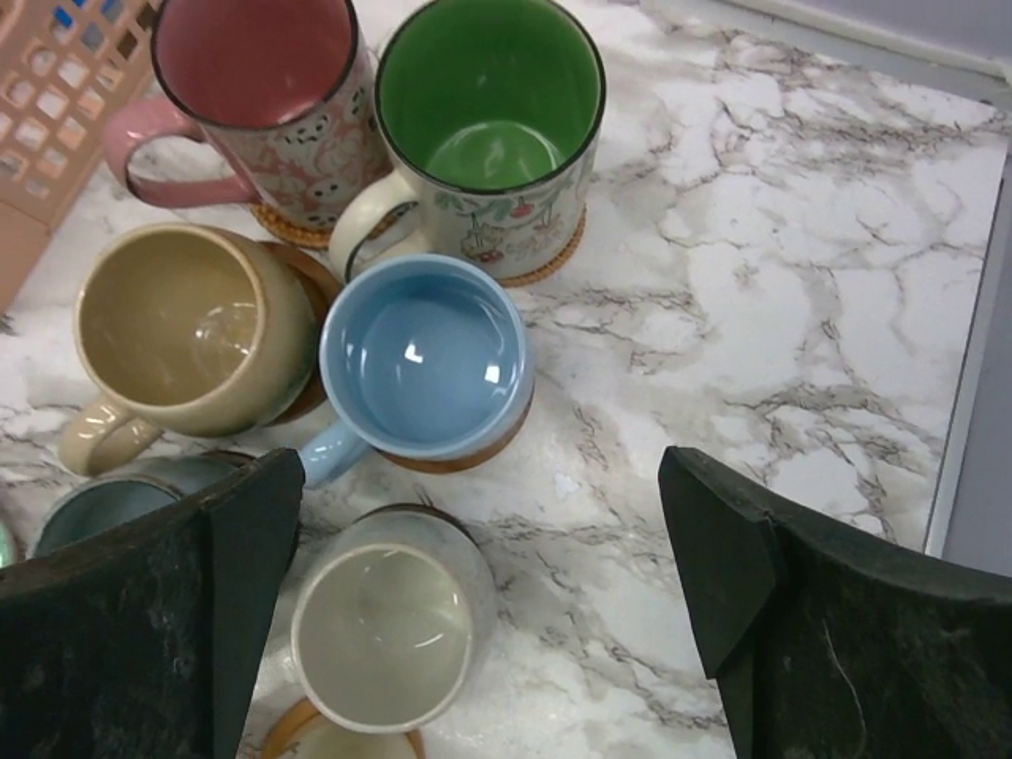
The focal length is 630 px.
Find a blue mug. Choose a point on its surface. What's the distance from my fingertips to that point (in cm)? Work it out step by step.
Where the fingertips would meet: pixel (480, 459), depth ≈ 14.9 cm
Blue mug: pixel (424, 361), depth ≈ 35.7 cm
Ahead = object depth - fingertip depth = 35.7 - 14.9 = 20.8 cm
Right of the fingertips ≈ -4.1 cm
Down from the fingertips ≈ -3.0 cm
Distance = sqrt(ahead^2 + right^2 + down^2) = sqrt(20.8^2 + (-4.1)^2 + (-3.0)^2) = 21.4 cm
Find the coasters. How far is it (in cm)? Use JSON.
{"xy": [557, 253], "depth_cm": 36.4}
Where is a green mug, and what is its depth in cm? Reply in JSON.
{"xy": [490, 119], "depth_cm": 36.5}
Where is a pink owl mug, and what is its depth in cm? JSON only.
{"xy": [261, 95], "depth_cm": 29.7}
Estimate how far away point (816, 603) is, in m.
0.078
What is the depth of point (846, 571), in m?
0.073
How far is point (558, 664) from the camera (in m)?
0.350
